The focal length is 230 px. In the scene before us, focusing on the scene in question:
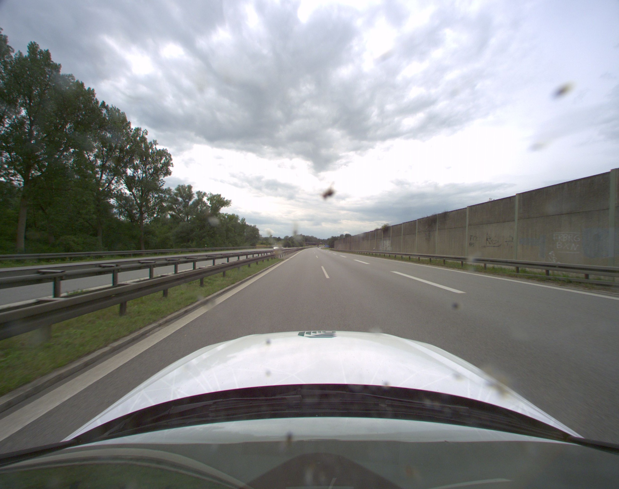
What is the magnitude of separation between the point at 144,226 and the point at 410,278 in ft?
217

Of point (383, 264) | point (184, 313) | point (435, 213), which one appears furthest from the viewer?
point (435, 213)

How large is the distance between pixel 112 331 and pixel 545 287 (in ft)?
39.7

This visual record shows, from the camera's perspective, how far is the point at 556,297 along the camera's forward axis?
6.57 meters

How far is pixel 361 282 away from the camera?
31.3 ft

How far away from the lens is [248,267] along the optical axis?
14041mm

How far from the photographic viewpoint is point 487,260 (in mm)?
12331

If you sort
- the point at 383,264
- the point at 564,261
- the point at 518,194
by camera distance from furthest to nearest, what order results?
the point at 383,264 → the point at 518,194 → the point at 564,261

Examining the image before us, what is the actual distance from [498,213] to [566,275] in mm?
5090

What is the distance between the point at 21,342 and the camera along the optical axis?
10.3ft

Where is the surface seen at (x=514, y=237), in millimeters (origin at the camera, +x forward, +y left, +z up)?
(12812, -11068, 306)

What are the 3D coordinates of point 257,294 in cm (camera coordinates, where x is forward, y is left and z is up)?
(725, 178, -160)

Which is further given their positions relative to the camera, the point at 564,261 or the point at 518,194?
the point at 518,194

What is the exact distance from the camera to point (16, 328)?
265cm

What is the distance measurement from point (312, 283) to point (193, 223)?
8056 cm

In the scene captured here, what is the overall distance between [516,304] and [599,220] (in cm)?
726

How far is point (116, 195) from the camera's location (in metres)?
53.1

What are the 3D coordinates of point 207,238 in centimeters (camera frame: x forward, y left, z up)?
(7501, 3439, 136)

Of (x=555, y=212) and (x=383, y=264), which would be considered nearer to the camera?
(x=555, y=212)

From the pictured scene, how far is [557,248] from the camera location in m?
10.6

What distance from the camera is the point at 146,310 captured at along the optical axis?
4.93m

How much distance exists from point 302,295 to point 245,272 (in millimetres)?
5850

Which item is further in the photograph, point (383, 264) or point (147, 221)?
point (147, 221)
